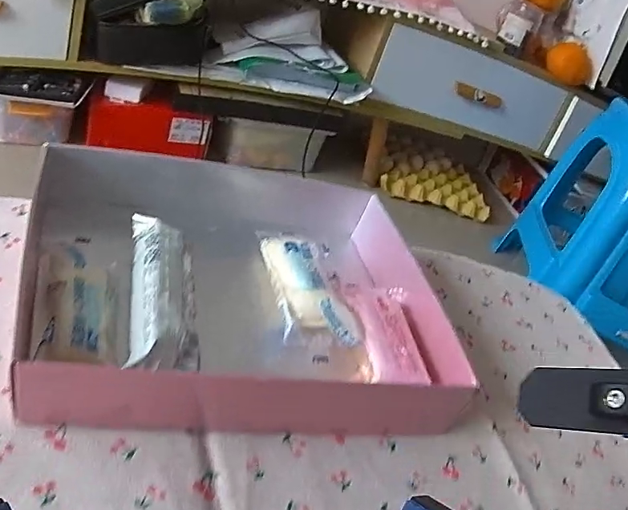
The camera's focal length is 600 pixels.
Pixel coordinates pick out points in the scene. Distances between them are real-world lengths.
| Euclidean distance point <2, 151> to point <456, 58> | 86.8 cm |
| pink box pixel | <245, 404> |
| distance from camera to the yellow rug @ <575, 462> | can't see any yellow rug |
